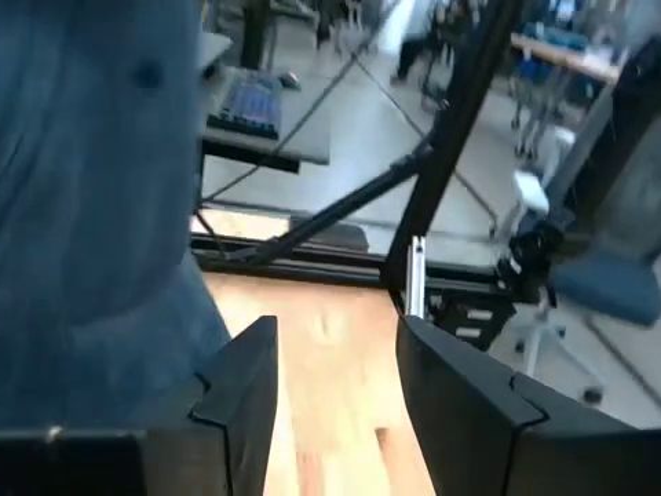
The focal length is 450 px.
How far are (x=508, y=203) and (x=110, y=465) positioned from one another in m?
3.765

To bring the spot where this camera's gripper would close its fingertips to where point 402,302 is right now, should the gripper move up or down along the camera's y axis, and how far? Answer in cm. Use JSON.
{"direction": "down", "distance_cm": 6.4}

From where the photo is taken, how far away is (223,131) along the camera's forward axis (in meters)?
0.926

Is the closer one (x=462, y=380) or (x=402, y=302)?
(x=462, y=380)

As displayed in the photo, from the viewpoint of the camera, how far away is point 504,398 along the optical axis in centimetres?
6.7

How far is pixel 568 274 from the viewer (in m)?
1.601

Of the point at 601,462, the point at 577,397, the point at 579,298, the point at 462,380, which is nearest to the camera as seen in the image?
the point at 601,462

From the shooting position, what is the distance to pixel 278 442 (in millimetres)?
451

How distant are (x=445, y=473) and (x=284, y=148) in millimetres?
902

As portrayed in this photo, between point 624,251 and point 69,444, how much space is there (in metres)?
2.201

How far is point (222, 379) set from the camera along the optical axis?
0.231 ft

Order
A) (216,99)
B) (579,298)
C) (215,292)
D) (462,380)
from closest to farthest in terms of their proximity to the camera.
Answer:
1. (462,380)
2. (215,292)
3. (216,99)
4. (579,298)

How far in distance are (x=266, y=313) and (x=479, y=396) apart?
1.828ft

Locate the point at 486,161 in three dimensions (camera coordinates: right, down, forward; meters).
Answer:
(1.434, -0.797, 4.260)

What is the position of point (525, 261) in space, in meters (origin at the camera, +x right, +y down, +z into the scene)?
(0.324, 0.022, 0.775)

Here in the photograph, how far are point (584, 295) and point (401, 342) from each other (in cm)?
170.5

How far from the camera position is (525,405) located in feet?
0.214

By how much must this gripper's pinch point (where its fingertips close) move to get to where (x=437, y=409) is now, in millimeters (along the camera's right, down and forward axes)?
(19, 10, -26)

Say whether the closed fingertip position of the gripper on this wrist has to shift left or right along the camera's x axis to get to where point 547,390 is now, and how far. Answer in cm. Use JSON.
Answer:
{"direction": "right", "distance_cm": 3.2}

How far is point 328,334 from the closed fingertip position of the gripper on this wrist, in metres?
0.509

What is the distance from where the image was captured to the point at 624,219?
6.276ft

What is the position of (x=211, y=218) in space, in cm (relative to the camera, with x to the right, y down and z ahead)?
(-21.0, -5.2, 76.7)

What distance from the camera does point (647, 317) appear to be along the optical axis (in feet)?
5.099

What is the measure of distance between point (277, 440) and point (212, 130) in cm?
67.3

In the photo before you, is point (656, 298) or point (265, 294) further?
point (656, 298)

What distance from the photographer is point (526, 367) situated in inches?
74.55

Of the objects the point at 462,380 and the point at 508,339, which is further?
the point at 508,339
